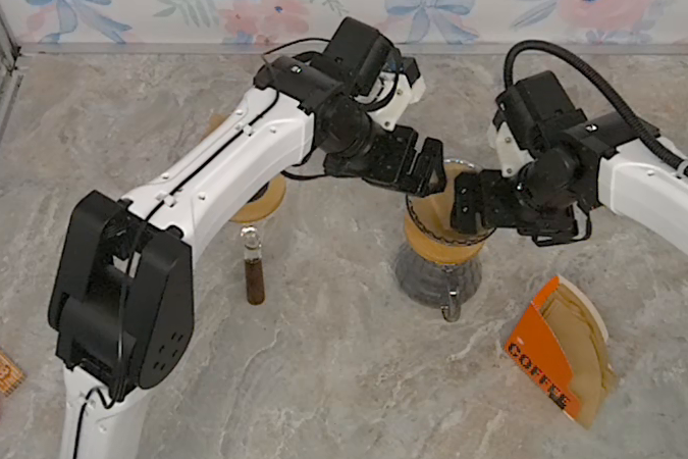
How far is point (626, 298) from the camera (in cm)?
97.2
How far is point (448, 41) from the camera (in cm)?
128.5
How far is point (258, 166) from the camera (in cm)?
60.7
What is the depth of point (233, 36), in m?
1.270
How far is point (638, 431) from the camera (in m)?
0.866
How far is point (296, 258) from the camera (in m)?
1.003
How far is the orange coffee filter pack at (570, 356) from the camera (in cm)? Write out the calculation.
Opposite edges: (537, 388), (602, 323)
Real span ≈ 10.8 cm
Span in pixels = √((602 - 537)² + (388 - 323)²) = 92 px
Focal length ≈ 760 px
Depth = focal length · real span / span in pixels = 760 · 10.8 / 92 = 89.2 cm
